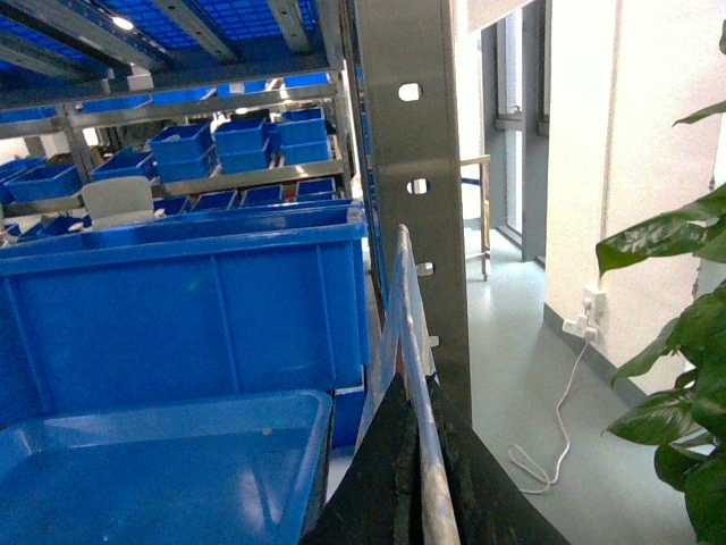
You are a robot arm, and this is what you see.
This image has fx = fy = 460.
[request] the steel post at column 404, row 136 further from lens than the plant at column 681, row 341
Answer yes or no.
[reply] no
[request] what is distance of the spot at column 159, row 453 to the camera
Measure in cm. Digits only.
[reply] 41.8
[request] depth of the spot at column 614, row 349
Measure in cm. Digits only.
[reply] 164.4
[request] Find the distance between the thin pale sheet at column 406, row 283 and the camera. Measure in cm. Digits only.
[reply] 12.7
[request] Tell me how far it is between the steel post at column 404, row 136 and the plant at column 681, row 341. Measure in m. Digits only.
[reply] 0.852
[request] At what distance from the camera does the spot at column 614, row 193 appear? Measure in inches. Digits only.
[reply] 56.3
